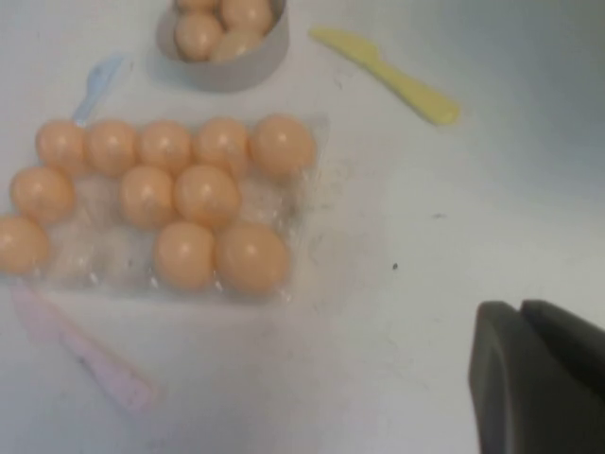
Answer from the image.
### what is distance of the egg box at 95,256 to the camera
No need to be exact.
0.43 m

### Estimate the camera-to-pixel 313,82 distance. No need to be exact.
0.49 m

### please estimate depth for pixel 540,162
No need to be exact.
0.38 m

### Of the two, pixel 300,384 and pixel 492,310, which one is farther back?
Pixel 300,384

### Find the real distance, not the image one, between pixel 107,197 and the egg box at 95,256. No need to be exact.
0.05 m

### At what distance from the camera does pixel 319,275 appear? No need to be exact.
0.38 m

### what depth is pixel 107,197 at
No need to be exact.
0.45 m

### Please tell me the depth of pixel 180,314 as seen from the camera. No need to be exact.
0.40 m

